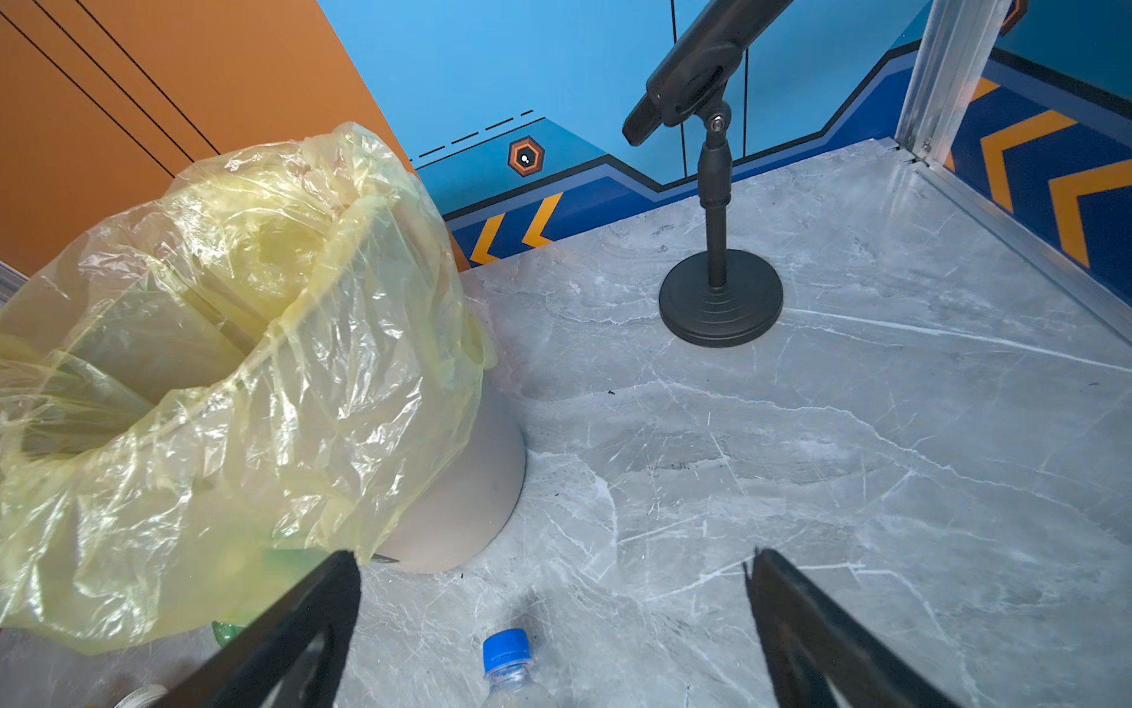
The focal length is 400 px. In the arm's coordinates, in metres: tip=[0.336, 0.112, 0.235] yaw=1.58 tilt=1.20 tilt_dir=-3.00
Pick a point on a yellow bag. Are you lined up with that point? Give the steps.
Yellow bag: pixel (163, 470)
Going straight down, the gripper lands at: (664, 655)
Offset right in the picture ~ -0.133 m
Offset up in the picture ~ 0.036 m
Picture right, in the arm's axes = (cos(yaw), sin(yaw)) = (cos(1.58), sin(1.58)) = (-0.009, 1.000)
Picture up, in the arm's axes = (-sin(yaw), cos(yaw)) = (-1.000, -0.009)
Move = offset right * picture right + offset up * picture up = -0.133 * (-0.009, 1.000) + 0.036 * (-1.000, -0.009) = (-0.035, -0.133) m
New position = tip + move = (0.336, 0.112) + (-0.035, -0.133) = (0.301, -0.021) m
Distance to move = sqrt((-0.035)**2 + (-0.133)**2) = 0.138 m
Lined up (within 0.02 m)? 0.138 >= 0.02, so no
